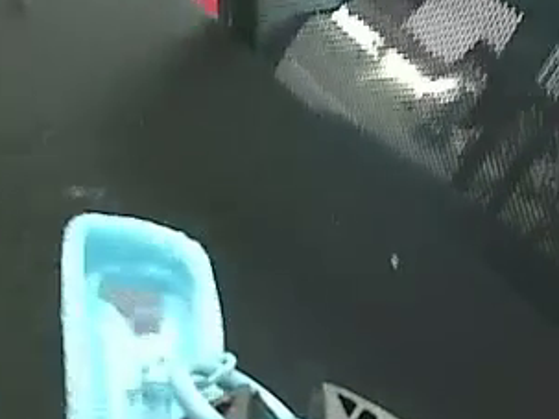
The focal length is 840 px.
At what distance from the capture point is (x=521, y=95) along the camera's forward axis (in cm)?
49.5

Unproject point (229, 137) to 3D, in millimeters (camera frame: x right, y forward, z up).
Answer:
(-31, 531, 45)

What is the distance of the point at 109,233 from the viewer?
0.643 feet

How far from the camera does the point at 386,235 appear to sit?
20.26 inches

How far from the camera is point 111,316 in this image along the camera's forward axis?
184 millimetres

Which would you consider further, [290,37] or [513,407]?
[290,37]

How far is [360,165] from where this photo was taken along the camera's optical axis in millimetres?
555

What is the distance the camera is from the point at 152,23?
1.937 feet

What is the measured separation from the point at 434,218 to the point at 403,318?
4.06 inches

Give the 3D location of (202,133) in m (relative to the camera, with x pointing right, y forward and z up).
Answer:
(-0.047, 0.525, 0.046)

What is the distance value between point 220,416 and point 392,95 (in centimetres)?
46.6

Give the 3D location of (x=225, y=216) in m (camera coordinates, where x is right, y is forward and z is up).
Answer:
(-0.030, 0.480, -0.004)

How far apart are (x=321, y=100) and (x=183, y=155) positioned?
130 mm

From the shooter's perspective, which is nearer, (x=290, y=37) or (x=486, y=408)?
(x=486, y=408)

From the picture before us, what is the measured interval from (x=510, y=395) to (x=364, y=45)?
0.25 m

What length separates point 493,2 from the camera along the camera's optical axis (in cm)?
46.7

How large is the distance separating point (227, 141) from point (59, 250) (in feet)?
0.46

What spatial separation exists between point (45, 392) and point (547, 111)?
316 millimetres

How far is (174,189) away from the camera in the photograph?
48.3 centimetres

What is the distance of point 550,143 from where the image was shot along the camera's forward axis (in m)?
0.50
